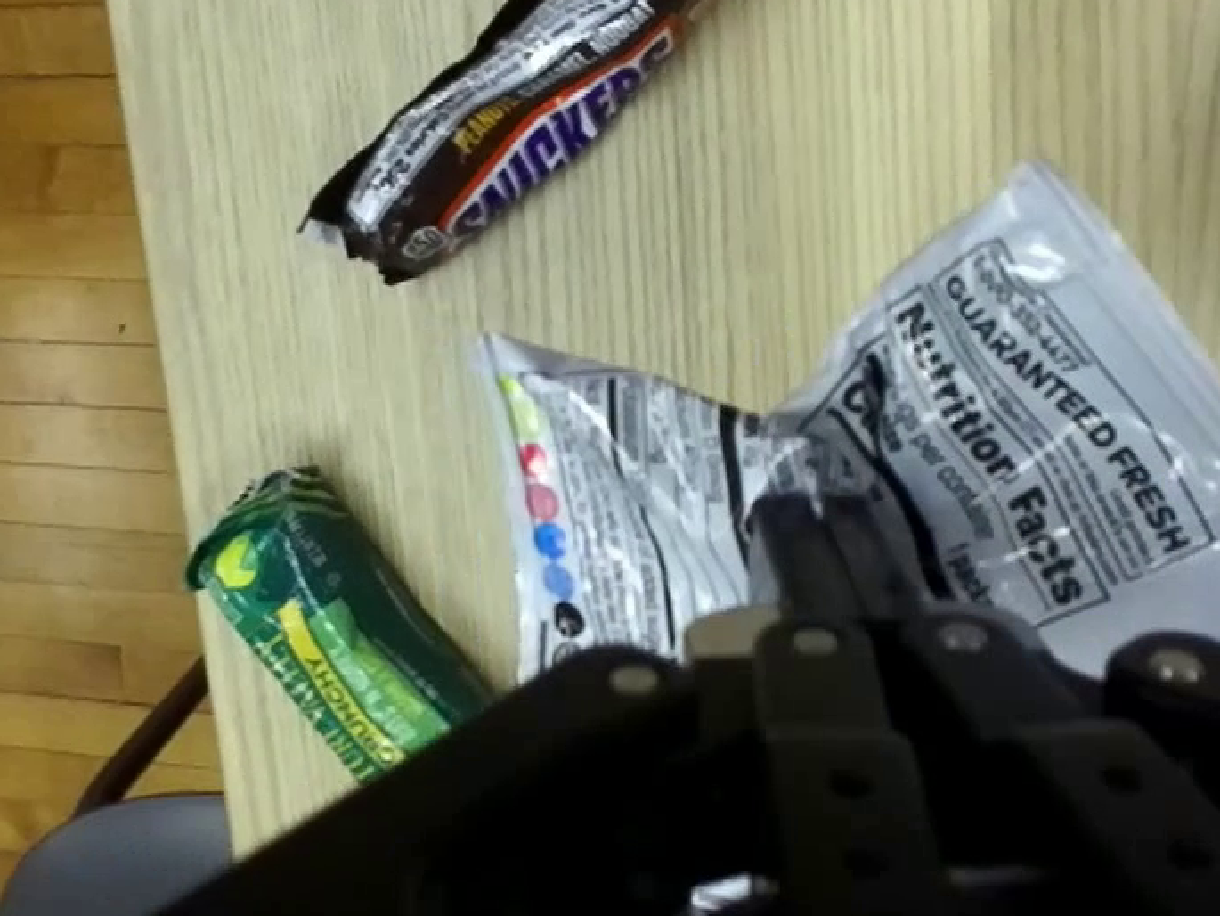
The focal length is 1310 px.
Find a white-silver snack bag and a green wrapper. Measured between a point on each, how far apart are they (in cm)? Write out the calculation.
White-silver snack bag: pixel (1021, 410), depth ≈ 16.8 cm
Green wrapper: pixel (357, 651), depth ≈ 34.8 cm
Difference across the image ≈ 12.9 cm
Depth difference = 34.8 − 16.8 = 18.0 cm
Straight-line distance = √(difference across the image² + depth difference²) = √(12.9² + 18.0²) = 22.1 cm
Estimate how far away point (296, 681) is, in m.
0.355
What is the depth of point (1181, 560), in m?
0.160
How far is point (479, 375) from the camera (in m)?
0.357
